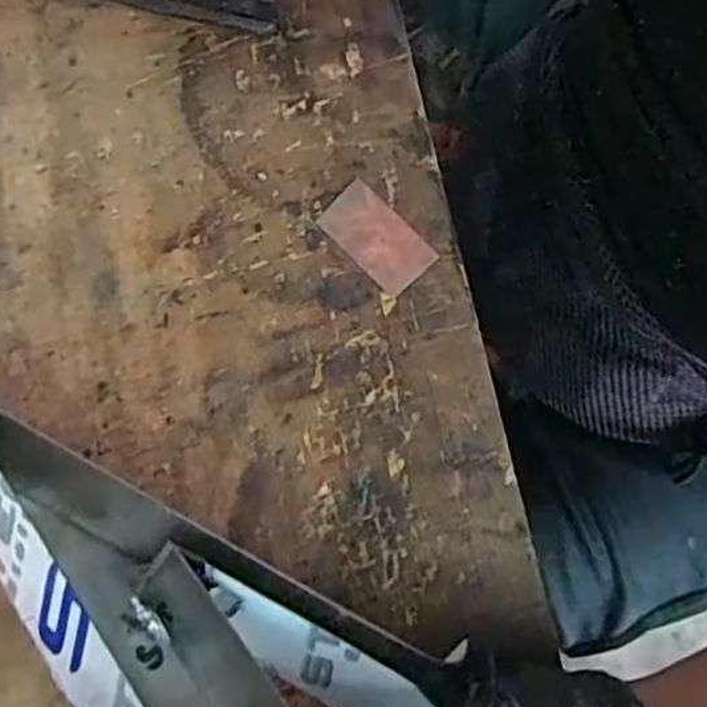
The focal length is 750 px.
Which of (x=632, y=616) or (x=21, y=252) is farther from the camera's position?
(x=632, y=616)

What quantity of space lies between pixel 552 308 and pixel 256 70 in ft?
0.646

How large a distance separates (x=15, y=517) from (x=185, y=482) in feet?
0.260

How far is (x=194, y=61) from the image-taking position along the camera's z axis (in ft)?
1.005

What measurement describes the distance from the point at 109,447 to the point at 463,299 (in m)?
0.145

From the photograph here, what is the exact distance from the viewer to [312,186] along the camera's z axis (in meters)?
0.302

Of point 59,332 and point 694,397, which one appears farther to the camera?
point 694,397

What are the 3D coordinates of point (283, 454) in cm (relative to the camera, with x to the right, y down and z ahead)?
(-2.6, 3.6, 29.3)

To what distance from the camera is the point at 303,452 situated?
29.3 cm

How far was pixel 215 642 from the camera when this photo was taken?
0.802ft

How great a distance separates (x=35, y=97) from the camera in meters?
0.306

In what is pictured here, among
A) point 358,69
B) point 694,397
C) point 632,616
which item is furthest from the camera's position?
point 632,616

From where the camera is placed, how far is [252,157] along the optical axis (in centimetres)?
30.3

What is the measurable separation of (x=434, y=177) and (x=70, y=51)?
16.3cm

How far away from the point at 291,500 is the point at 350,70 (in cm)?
17.4

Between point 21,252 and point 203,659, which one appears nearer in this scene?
point 203,659

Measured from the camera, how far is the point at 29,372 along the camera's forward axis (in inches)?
11.69

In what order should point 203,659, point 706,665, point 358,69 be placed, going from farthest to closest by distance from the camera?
point 358,69 → point 706,665 → point 203,659

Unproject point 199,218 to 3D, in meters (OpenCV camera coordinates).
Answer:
(-0.062, -0.055, 0.301)

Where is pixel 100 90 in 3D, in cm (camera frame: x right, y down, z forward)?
(-10.6, -11.0, 30.7)

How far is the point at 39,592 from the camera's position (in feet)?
0.713

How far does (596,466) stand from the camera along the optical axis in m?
0.422

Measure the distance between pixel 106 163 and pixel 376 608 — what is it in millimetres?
200
